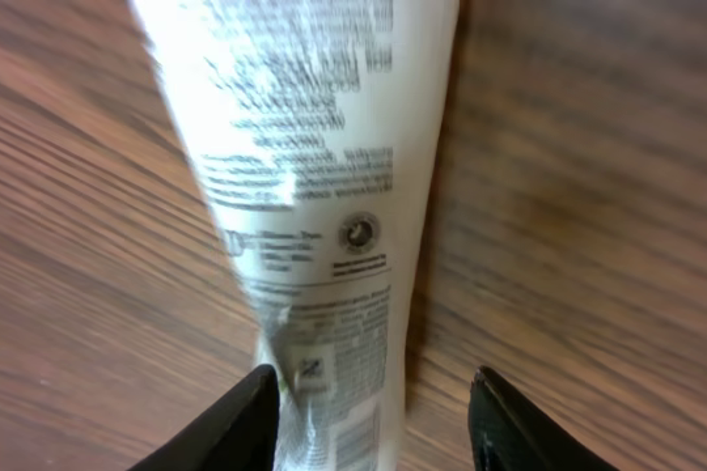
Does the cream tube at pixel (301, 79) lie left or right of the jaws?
Pretty sure it's left.
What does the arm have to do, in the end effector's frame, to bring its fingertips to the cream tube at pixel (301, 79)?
Move 0.012 m left, 0.065 m up and 0.007 m forward.
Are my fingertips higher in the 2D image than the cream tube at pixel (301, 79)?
No.
